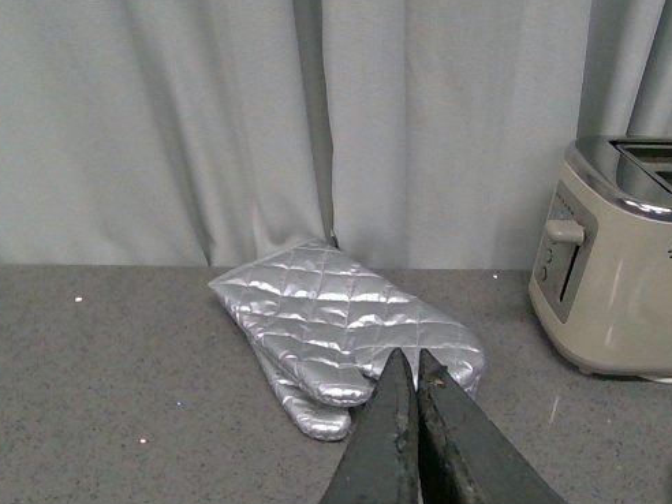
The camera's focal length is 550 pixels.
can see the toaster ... Y
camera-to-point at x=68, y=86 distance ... 55.2 cm
